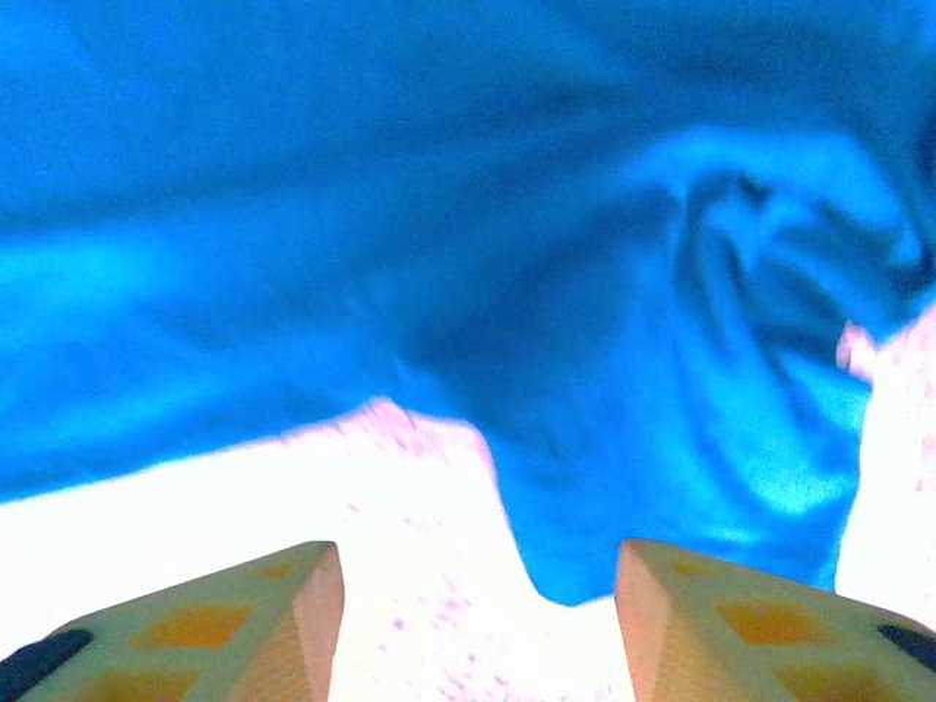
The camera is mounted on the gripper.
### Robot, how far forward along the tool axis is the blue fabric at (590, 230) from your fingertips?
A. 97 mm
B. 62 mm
A.

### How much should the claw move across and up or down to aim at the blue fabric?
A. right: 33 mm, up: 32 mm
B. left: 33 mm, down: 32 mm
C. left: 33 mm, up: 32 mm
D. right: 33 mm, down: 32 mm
A.

